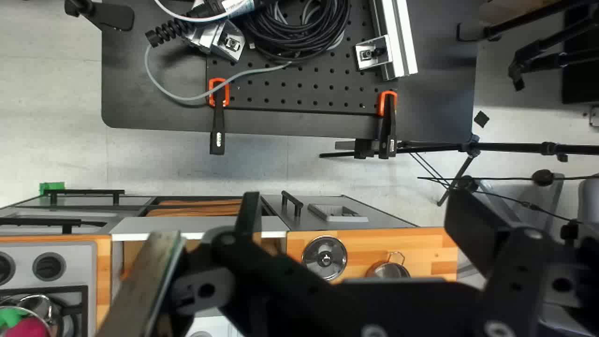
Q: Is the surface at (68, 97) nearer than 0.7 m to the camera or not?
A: no
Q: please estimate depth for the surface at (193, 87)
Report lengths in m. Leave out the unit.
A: 0.48
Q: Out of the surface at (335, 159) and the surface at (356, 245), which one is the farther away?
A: surface at (335, 159)
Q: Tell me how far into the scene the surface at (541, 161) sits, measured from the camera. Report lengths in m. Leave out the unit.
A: 1.46
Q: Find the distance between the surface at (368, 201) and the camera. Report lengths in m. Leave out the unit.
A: 1.26
